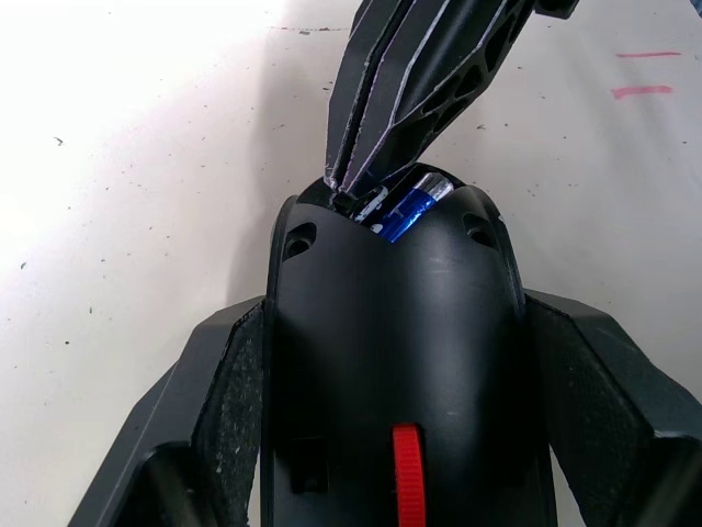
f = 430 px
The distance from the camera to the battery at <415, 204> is 0.093 m.
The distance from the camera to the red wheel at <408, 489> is 0.068 m.
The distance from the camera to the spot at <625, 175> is 0.131 m.
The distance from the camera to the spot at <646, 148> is 0.136 m.
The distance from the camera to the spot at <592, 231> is 0.122 m.
